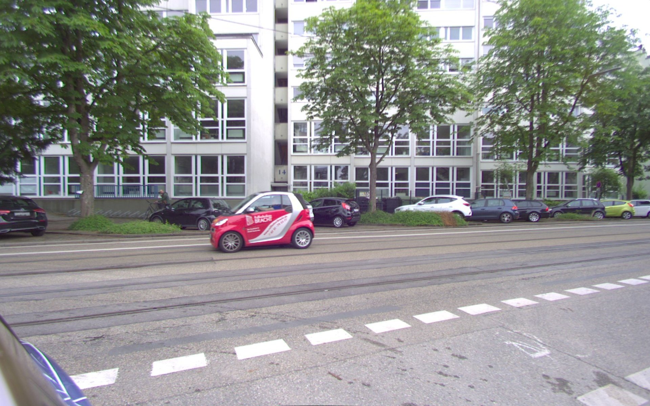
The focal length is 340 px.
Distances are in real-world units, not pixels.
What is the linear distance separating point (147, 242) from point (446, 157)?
86.1 feet

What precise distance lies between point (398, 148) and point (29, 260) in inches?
1098

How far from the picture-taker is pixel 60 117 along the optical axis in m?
16.0

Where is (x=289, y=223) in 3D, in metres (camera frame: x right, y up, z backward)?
(-0.79, -0.56, -8.83)

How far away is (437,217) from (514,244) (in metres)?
7.17

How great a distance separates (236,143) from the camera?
891 inches

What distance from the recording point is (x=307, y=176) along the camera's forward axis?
29497 millimetres

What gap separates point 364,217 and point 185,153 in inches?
508

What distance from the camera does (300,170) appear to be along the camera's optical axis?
34908 mm

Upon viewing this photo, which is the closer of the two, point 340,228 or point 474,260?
point 474,260

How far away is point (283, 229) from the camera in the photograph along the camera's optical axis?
878 centimetres

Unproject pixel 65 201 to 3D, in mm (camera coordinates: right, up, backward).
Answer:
(-16376, -3, -21710)

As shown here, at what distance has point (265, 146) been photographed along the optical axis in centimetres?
2726

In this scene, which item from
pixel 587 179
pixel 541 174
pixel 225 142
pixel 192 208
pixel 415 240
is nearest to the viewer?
pixel 415 240

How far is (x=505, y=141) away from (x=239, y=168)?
2196cm

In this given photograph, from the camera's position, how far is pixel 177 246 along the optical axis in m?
9.74

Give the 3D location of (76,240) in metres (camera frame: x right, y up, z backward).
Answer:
(-8.07, -1.25, -11.21)

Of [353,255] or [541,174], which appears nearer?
[353,255]

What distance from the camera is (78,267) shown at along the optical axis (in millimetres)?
6599

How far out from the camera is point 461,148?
31309 mm

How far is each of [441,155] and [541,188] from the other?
12327 millimetres

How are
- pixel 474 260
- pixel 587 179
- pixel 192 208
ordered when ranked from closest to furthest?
pixel 474 260 < pixel 192 208 < pixel 587 179

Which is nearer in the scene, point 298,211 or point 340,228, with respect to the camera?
point 298,211
